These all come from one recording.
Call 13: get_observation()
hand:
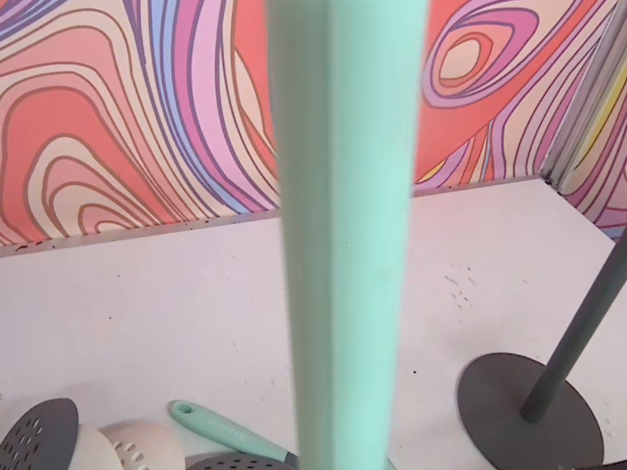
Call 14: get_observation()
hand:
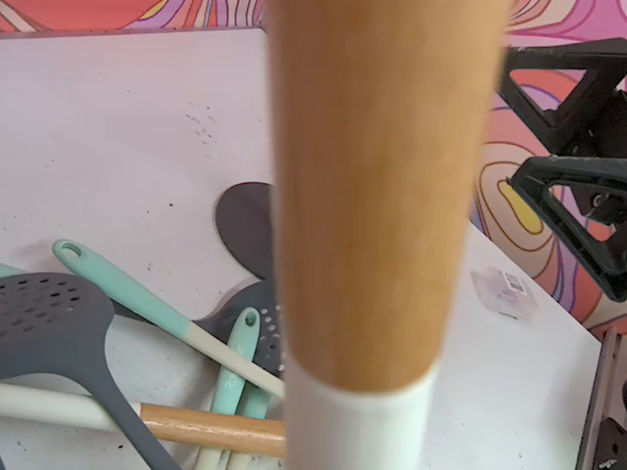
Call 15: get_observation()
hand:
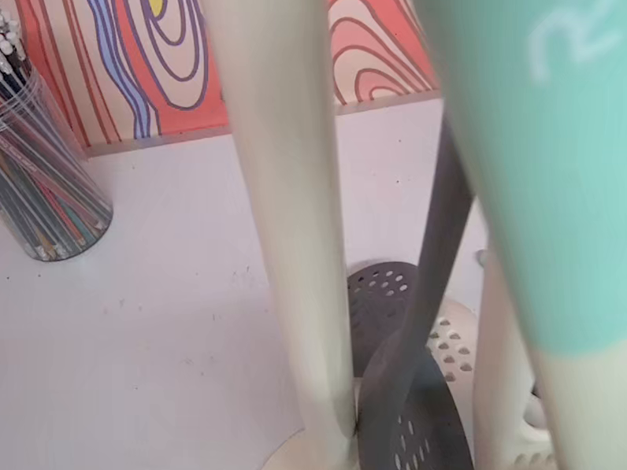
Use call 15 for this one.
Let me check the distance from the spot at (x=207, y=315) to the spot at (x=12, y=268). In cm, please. 19.1cm
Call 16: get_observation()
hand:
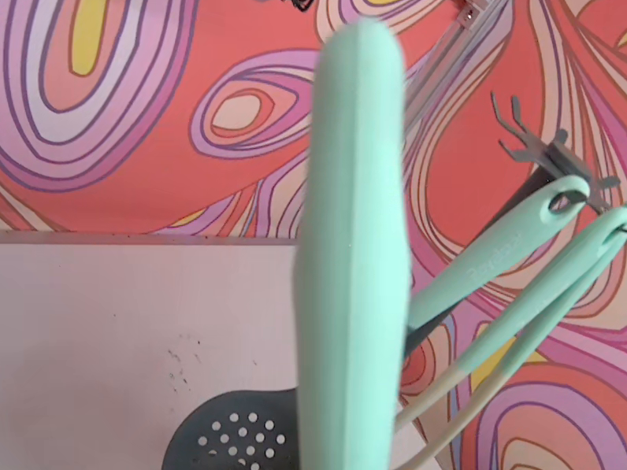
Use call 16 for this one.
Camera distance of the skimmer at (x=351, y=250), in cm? 5.6cm
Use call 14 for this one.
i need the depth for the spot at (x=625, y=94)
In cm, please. 28.1cm
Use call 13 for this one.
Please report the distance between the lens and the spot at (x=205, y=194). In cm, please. 66.3cm
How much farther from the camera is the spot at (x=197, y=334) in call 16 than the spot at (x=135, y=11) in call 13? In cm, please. 10.8cm
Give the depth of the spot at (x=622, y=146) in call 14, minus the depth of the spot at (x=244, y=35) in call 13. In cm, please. -29.4cm
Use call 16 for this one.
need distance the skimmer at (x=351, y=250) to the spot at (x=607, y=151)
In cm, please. 68.0cm
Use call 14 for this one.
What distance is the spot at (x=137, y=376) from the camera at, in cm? 38.2cm
